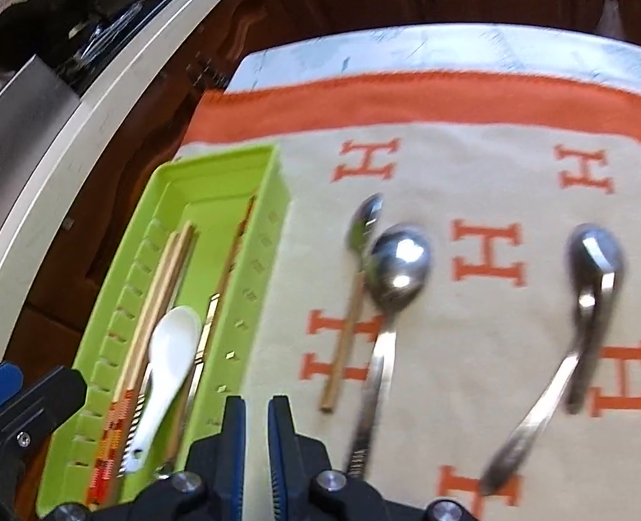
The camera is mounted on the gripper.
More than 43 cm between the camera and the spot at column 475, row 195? No
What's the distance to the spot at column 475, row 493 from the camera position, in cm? 15.6 cm
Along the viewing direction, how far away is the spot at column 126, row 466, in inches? 6.7 in
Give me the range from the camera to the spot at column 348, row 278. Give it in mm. 243 mm
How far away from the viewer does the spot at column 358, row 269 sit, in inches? 9.5 in
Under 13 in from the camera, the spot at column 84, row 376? Yes
